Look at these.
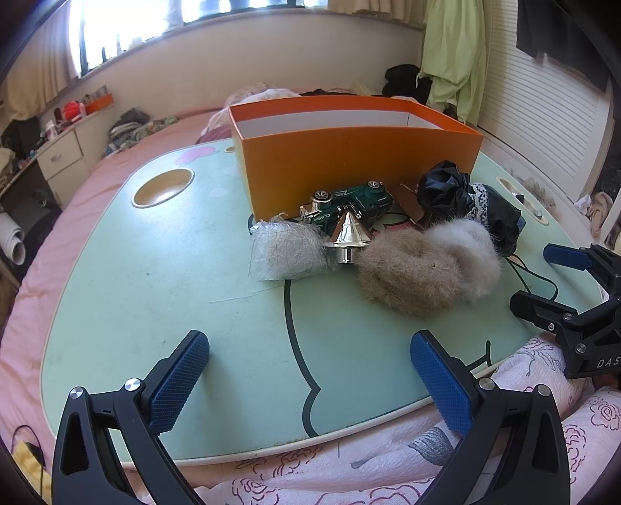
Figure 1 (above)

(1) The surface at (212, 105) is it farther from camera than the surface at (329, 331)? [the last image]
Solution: yes
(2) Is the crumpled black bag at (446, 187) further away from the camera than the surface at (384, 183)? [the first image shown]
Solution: no
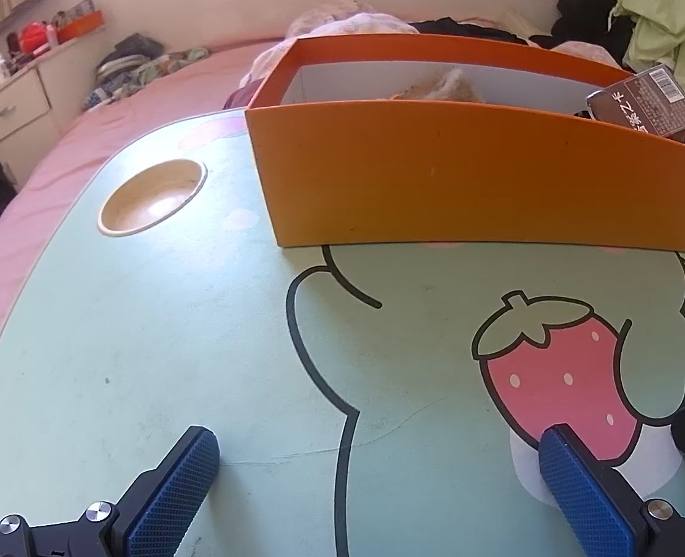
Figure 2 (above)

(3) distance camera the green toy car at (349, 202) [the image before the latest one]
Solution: roughly 152 mm
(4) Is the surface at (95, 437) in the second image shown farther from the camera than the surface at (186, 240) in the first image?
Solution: no
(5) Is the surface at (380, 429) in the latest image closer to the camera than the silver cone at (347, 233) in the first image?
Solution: yes
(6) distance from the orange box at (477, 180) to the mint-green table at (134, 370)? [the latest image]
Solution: roughly 155 mm
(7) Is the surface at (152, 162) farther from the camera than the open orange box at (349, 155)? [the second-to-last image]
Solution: yes
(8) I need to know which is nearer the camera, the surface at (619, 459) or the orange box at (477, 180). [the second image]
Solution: the surface at (619, 459)
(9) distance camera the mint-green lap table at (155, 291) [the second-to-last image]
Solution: roughly 132 mm
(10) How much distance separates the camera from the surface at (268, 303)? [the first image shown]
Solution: roughly 129 mm
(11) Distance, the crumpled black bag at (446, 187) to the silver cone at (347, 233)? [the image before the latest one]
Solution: roughly 72 mm
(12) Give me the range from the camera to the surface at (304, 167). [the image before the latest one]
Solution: roughly 145 mm
